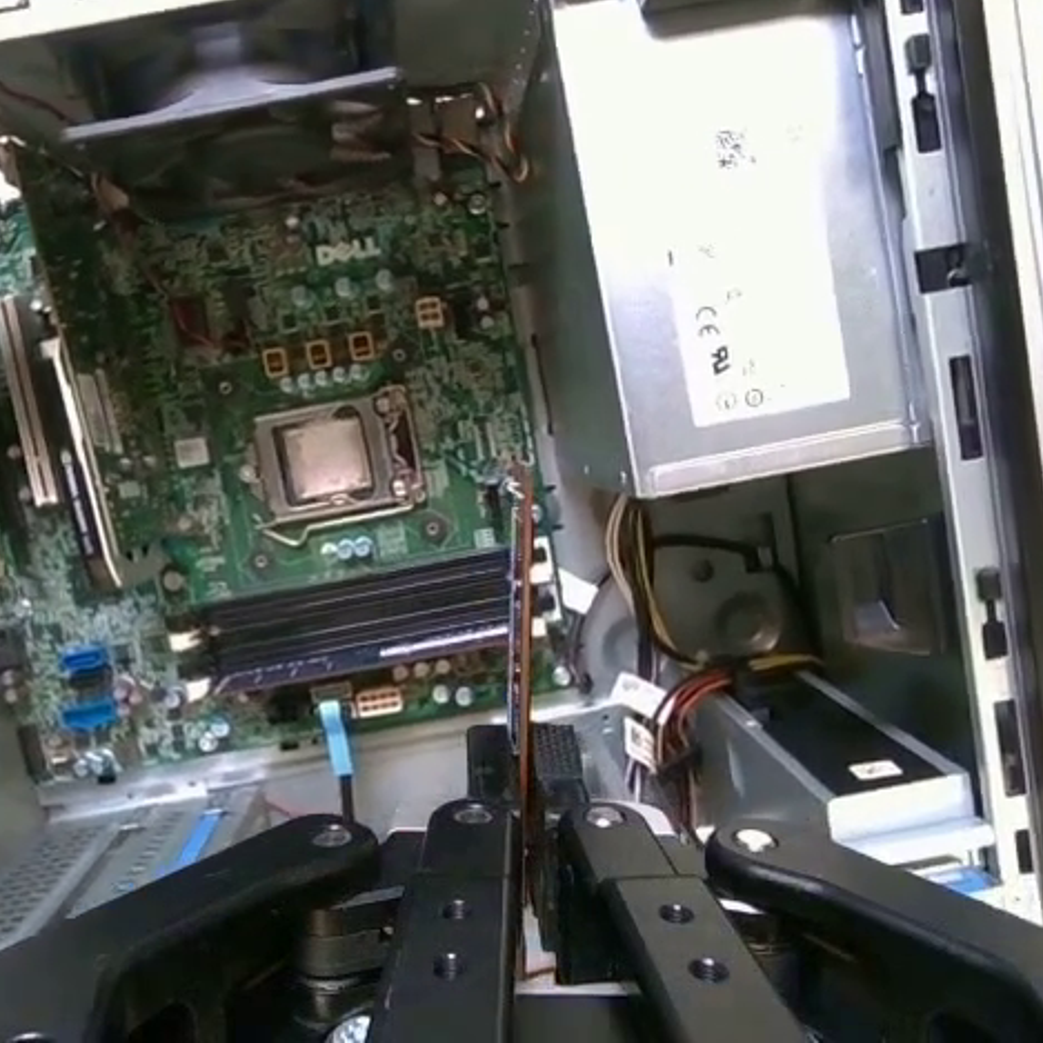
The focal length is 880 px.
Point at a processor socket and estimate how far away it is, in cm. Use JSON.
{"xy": [339, 459], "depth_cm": 37.0}
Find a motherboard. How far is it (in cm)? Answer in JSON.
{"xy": [243, 430], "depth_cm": 37.4}
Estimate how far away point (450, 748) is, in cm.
40.4
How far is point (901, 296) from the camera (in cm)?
23.0
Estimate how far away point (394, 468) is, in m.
0.37
